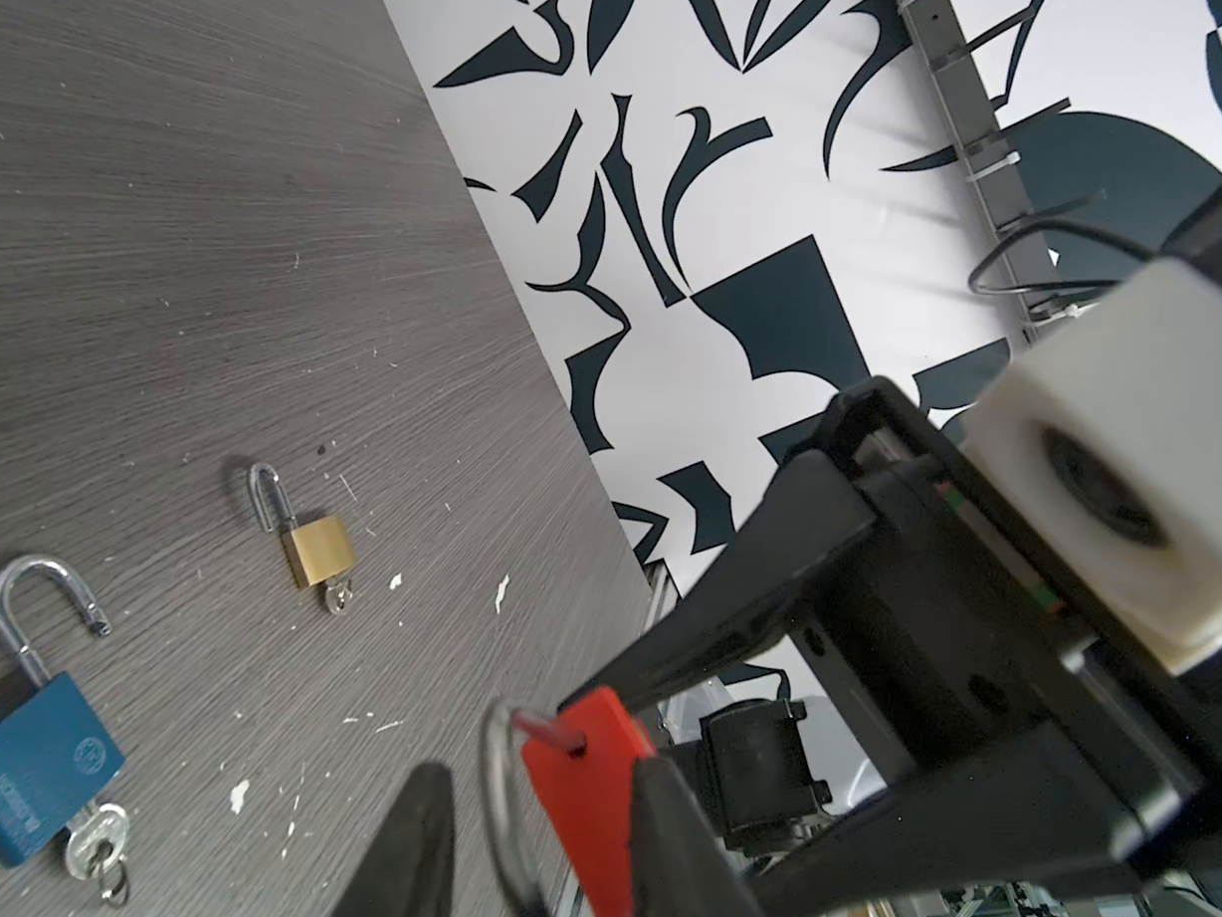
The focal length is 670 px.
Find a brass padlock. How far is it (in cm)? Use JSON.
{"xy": [316, 543], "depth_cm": 32.8}
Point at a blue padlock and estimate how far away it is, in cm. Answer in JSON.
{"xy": [25, 780], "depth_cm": 19.2}
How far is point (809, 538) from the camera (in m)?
0.142
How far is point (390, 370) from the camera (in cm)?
45.5
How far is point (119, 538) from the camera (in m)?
0.255
